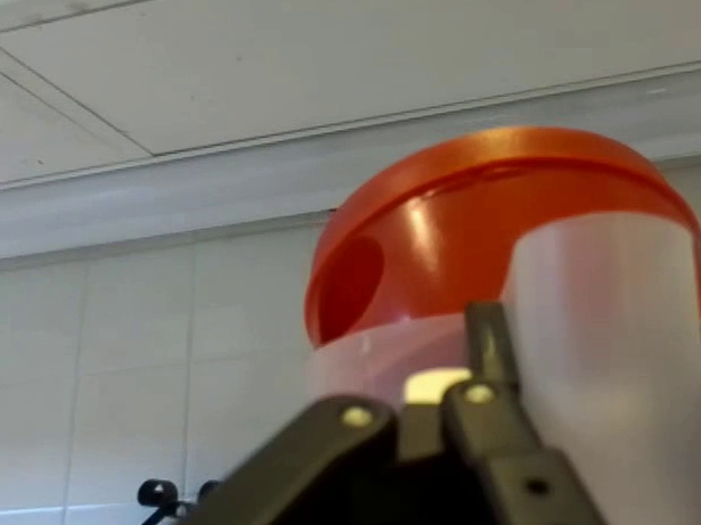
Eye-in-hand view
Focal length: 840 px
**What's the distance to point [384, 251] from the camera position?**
I'd say 0.187 m.

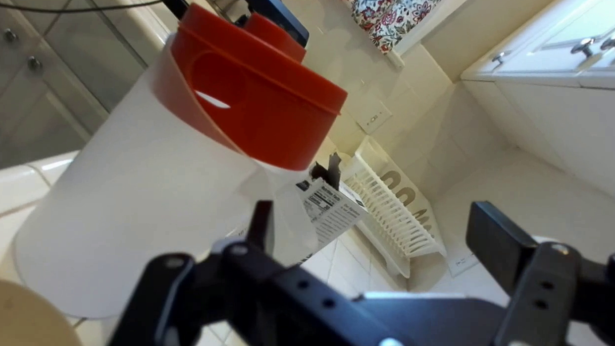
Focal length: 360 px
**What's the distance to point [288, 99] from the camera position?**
I'd say 0.207 m.

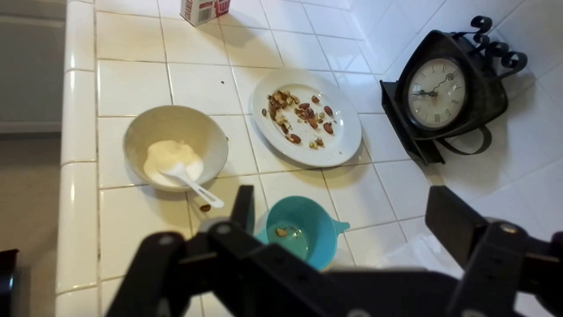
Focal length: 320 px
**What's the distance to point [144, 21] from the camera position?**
I'd say 0.560 m.

